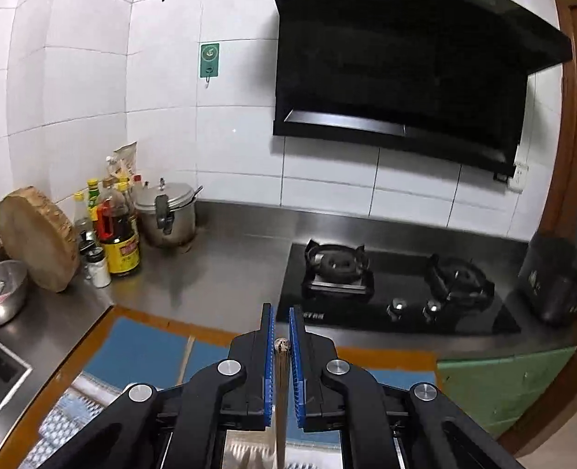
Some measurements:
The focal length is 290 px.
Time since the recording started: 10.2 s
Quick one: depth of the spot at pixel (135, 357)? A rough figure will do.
Roughly 47cm
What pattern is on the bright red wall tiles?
The wall tiles are white and plain, not bright red.
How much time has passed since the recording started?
10.2 s
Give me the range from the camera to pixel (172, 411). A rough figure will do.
Roughly 6cm
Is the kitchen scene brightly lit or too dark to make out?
Brightly lit
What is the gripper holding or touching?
The gripper is holding a thin wooden stick upright between its fingers.
